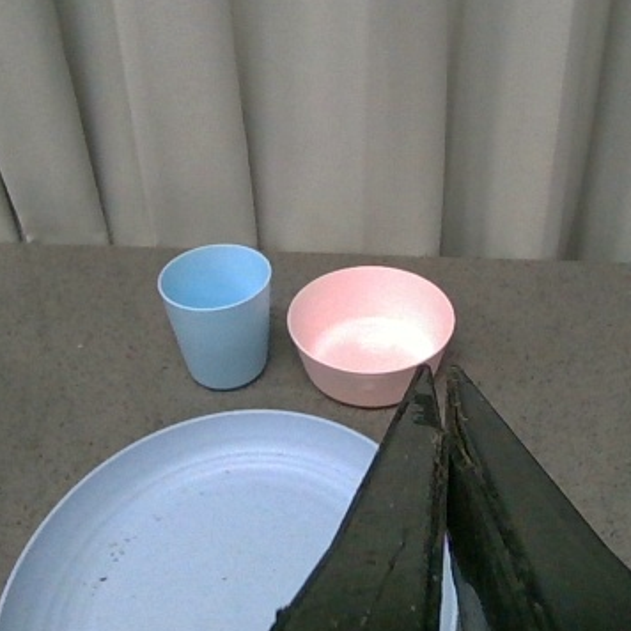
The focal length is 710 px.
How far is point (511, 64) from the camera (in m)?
0.576
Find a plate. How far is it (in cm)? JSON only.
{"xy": [202, 527], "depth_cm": 40.1}
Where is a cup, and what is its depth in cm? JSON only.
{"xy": [213, 288], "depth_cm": 52.8}
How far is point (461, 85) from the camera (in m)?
0.605
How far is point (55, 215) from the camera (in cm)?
66.8
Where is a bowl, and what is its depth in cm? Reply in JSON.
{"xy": [364, 323], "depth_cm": 56.2}
